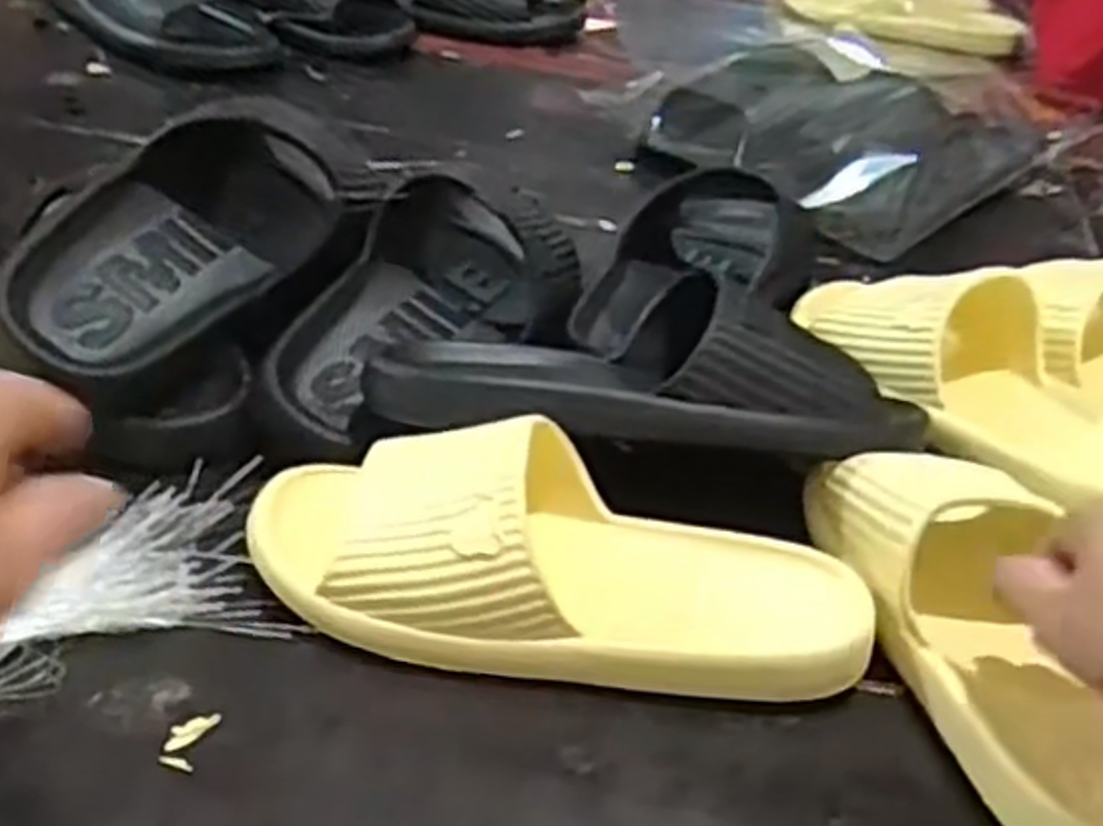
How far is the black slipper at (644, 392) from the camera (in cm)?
55.6
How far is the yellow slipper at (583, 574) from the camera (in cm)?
47.9
